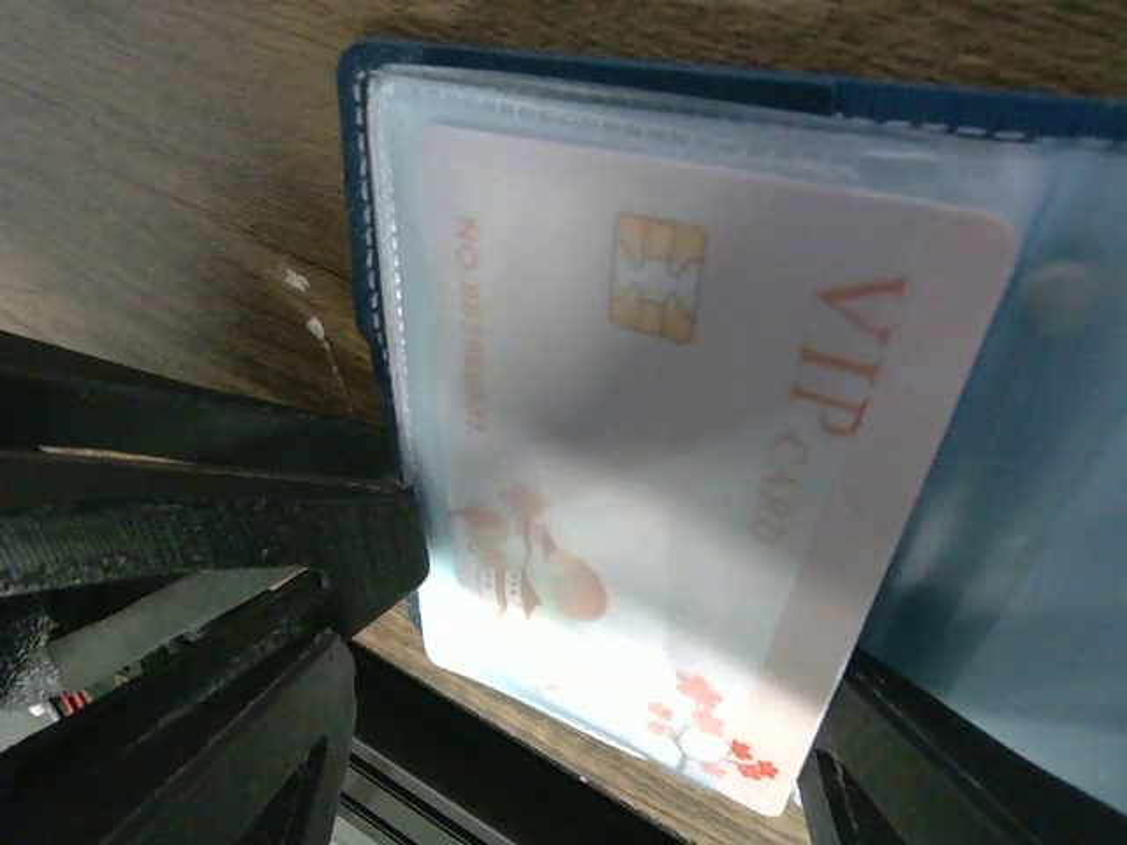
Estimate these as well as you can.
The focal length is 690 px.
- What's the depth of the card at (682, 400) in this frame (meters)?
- Roughly 0.072 meters.
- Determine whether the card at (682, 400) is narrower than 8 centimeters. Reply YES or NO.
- YES
